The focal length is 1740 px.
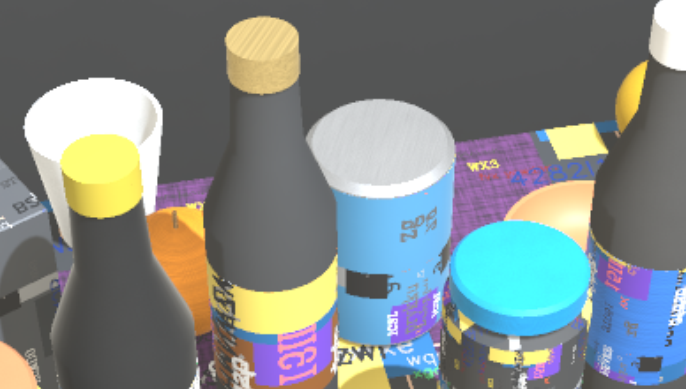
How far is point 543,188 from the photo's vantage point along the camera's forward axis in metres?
0.957

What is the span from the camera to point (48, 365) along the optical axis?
0.794m

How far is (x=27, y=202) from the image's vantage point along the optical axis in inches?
29.24

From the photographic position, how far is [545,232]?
0.739 metres

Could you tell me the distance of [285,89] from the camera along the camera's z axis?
28.24 inches

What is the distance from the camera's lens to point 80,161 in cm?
65.6
